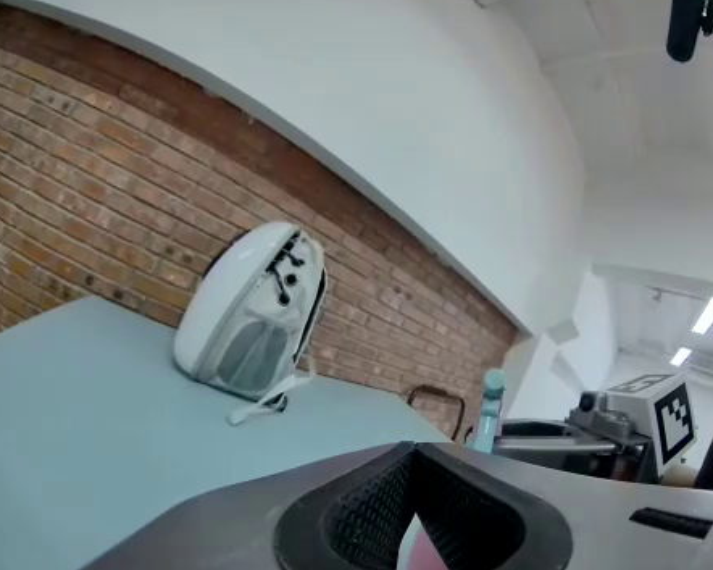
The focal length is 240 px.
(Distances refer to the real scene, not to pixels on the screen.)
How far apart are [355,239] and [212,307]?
0.579 m

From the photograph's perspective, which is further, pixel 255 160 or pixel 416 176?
pixel 416 176

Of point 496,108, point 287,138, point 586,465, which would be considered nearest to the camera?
point 586,465

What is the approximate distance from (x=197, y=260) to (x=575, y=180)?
2.427 metres

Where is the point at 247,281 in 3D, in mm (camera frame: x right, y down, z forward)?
(-222, -10, 497)

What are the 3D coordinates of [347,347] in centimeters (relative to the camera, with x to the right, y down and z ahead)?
(-4.0, 25.2, 96.6)

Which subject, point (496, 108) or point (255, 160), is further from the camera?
point (496, 108)

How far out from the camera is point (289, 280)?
1.783 feet

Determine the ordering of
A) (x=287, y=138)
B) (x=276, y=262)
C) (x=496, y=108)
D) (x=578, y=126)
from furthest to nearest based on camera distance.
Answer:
(x=578, y=126) > (x=496, y=108) > (x=287, y=138) > (x=276, y=262)

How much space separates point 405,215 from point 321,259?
16.56 inches

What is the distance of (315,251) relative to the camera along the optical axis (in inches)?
23.34

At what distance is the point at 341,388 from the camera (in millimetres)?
863

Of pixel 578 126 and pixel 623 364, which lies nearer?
pixel 578 126

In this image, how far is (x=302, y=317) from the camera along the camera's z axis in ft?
1.759

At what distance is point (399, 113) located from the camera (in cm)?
79.2

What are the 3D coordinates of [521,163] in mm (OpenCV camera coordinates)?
(866, -710, 1107)

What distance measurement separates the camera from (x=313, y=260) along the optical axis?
0.579 meters

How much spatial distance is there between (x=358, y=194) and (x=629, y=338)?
613.0 centimetres

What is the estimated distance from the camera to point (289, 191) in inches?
32.07

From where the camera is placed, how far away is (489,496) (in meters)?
0.048

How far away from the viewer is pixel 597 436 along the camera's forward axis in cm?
11.1

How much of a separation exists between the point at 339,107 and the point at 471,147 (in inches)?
23.51

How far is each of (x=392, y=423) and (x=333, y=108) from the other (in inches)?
40.15
